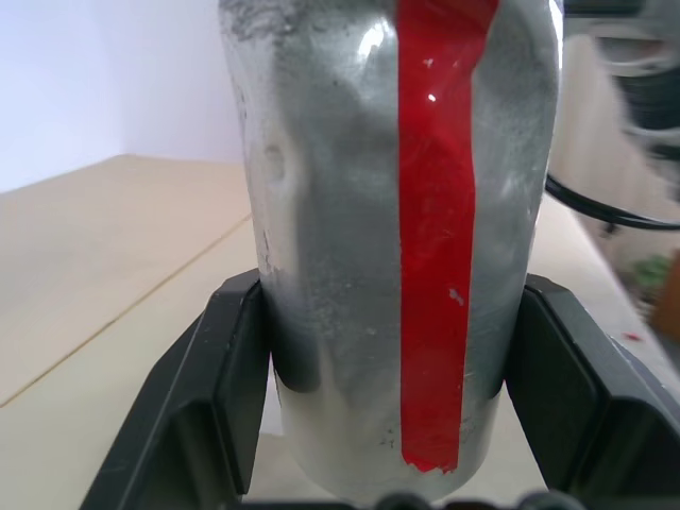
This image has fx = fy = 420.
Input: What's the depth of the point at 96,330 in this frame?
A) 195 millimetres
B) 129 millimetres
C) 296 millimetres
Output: C
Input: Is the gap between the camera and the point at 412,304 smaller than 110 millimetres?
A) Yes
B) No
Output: A
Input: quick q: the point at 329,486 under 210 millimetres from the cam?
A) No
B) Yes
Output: B
